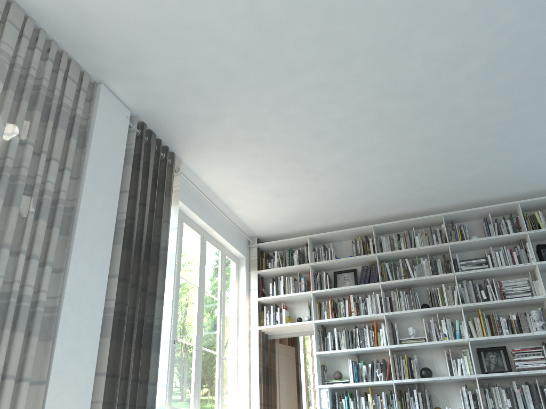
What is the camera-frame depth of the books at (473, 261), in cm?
555.2
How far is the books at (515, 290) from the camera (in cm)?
525.8
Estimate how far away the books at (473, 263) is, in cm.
552.2
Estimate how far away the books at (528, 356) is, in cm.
495.7
